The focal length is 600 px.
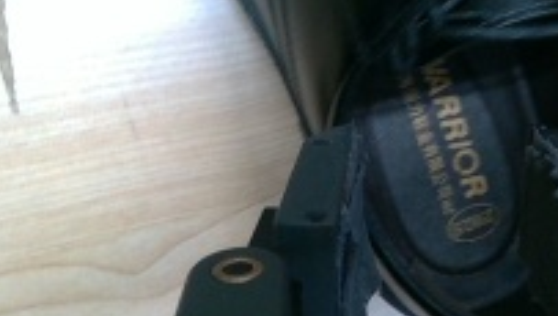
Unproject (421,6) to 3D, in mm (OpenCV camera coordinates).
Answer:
(31, -32, 125)

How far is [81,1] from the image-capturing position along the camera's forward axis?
0.717 ft

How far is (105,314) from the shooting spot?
0.231m

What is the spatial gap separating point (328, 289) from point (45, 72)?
0.171 meters

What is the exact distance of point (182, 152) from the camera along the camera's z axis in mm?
225

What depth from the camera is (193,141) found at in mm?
225

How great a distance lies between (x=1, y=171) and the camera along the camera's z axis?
8.86 inches

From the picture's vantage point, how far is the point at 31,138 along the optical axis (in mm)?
224

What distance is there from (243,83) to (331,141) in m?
0.119

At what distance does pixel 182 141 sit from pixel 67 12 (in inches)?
2.26

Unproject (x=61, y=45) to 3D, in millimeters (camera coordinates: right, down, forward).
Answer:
(-72, -38, 220)

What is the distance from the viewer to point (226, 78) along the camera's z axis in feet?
0.730

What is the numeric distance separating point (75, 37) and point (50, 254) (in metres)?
0.077

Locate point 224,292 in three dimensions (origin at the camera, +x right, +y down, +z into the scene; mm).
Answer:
(-6, 16, 72)

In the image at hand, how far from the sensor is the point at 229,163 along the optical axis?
0.226m

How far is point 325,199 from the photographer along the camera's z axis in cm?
8.5
